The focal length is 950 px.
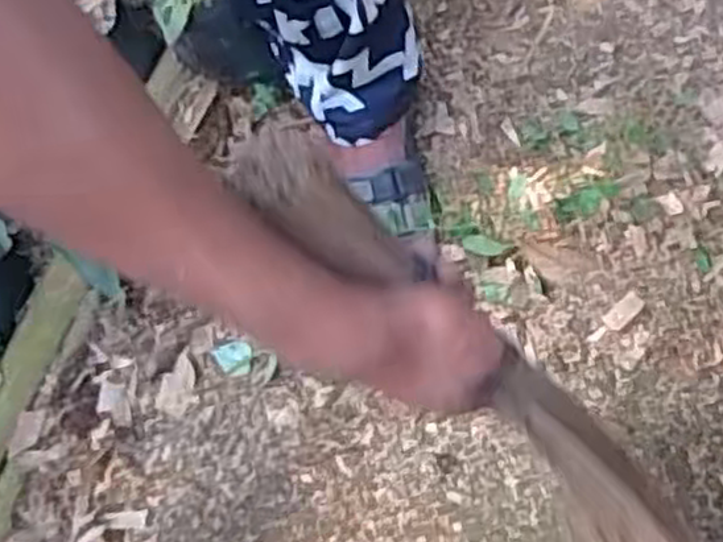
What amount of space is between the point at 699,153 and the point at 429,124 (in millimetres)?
293

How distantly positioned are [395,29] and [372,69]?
0.155 feet

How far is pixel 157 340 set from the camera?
973 millimetres

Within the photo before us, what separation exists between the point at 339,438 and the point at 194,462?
0.438ft

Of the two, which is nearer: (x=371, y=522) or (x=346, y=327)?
(x=346, y=327)

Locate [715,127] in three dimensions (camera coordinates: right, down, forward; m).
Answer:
(0.363, -0.146, 0.916)

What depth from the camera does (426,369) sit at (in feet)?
1.512

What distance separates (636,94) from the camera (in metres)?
0.961

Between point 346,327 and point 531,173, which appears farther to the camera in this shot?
point 531,173

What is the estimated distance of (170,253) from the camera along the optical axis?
0.369 meters

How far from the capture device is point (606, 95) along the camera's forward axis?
38.15 inches

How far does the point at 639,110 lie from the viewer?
3.107 feet

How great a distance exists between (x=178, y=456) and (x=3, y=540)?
15.5 cm

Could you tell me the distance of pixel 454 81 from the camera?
1045 mm

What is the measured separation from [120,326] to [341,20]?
370 mm

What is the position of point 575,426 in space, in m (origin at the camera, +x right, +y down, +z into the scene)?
(0.136, 0.096, 0.593)

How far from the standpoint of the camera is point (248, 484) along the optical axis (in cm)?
90.3

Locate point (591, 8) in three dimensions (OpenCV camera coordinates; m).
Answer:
(0.262, -0.298, 1.024)

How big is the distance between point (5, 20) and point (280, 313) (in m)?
0.154

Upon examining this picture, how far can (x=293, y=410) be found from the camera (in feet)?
3.007
